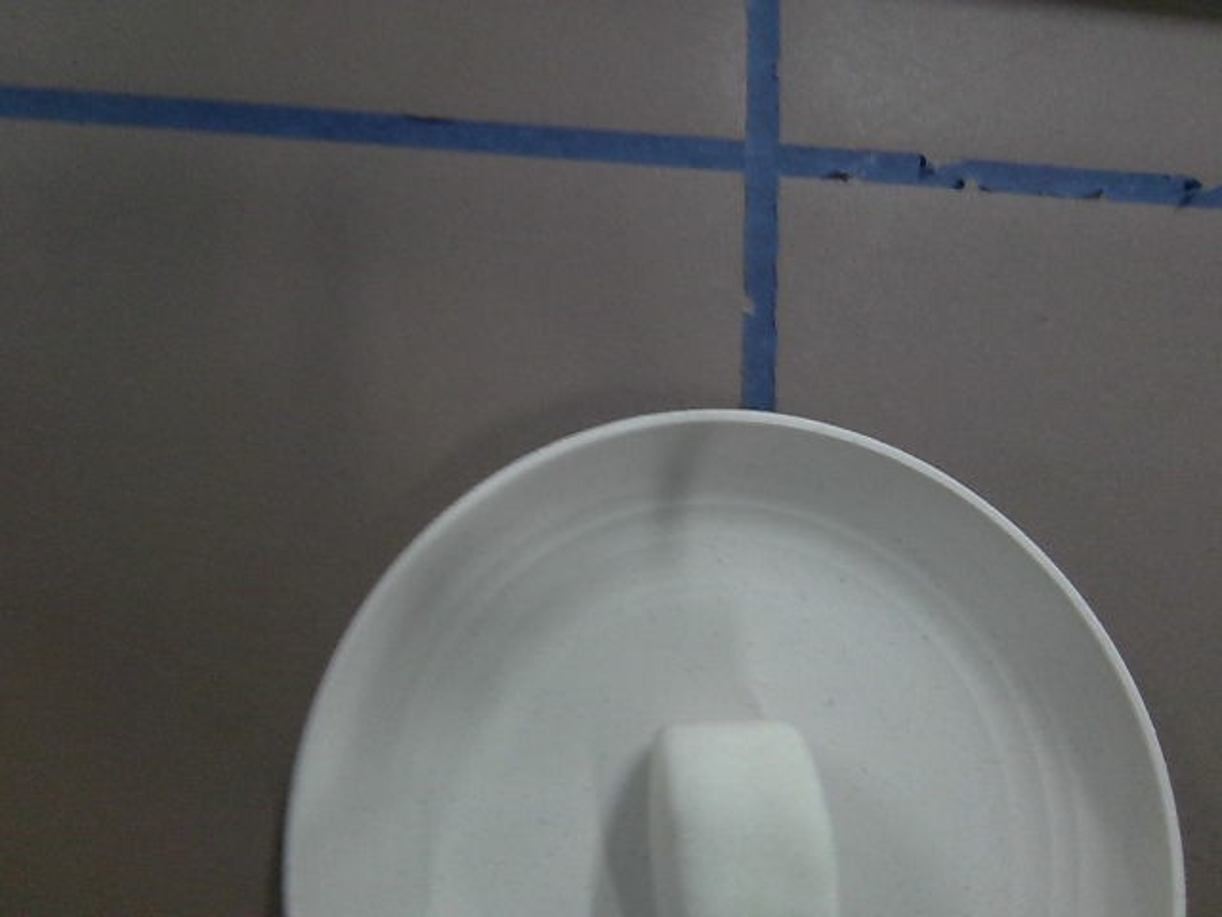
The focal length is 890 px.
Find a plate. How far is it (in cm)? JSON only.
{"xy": [694, 564], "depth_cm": 23.0}
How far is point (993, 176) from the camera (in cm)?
26.0
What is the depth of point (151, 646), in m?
0.23
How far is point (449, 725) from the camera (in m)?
0.22
